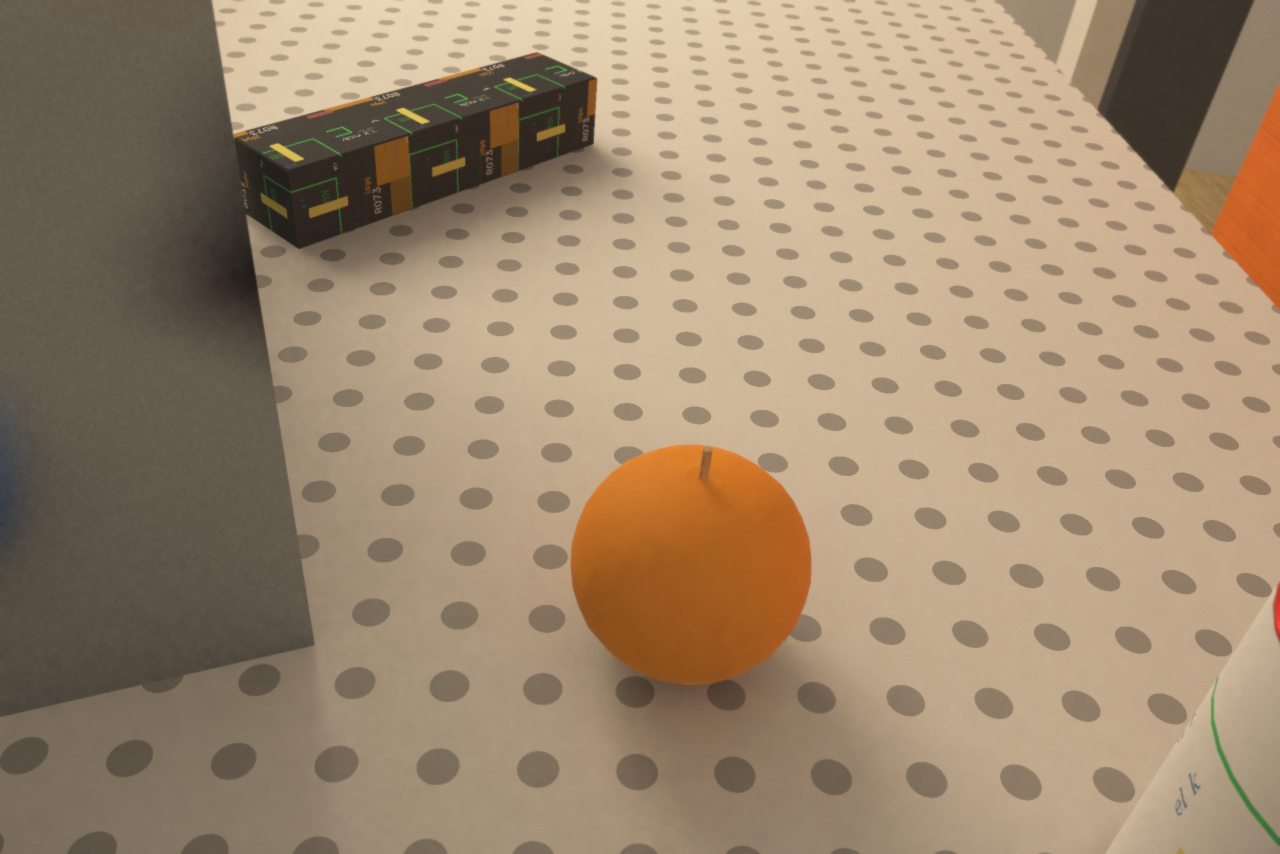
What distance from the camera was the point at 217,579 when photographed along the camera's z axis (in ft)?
0.920

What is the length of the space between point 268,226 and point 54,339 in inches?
10.94

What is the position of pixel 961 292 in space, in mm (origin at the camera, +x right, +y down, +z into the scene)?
(148, -62, 498)

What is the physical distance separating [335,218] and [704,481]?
277mm

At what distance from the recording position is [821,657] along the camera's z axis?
0.320 metres

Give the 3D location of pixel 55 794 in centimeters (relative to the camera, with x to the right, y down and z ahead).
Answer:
(-14.4, 9.0, 26.6)

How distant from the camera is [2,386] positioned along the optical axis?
228 mm

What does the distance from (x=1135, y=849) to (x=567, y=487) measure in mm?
201

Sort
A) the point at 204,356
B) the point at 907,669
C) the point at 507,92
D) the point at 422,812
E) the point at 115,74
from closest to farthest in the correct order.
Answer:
the point at 115,74 → the point at 204,356 → the point at 422,812 → the point at 907,669 → the point at 507,92

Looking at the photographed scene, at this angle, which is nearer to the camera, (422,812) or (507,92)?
(422,812)

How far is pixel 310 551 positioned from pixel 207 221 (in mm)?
141

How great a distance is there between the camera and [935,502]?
379 mm

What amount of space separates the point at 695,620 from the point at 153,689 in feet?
0.488

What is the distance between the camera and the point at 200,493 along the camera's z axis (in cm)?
26.2

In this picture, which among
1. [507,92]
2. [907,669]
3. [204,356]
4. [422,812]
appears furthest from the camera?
[507,92]

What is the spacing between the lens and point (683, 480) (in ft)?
0.928

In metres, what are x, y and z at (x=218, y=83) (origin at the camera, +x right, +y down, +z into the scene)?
(-0.081, -0.066, 0.207)

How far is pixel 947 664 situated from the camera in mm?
321

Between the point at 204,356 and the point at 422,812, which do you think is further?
the point at 422,812

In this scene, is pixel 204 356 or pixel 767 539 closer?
pixel 204 356

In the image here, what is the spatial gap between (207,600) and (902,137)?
49.4 cm

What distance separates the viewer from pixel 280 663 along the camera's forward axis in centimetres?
30.2

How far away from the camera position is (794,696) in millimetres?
308
